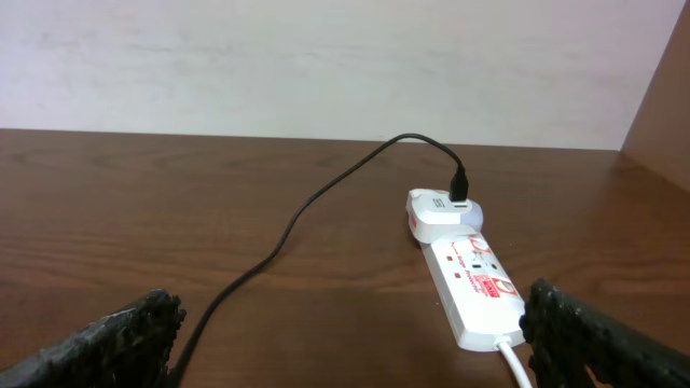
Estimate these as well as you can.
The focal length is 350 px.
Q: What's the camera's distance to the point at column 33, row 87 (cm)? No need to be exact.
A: Roughly 56 cm.
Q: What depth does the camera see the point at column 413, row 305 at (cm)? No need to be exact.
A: Roughly 31 cm.
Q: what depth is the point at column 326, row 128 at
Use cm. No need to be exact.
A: Roughly 62 cm.
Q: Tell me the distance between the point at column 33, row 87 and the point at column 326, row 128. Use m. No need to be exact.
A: Roughly 0.47 m.
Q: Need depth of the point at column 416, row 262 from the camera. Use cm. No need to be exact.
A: Roughly 36 cm.
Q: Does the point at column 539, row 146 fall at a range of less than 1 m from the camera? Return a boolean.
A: True
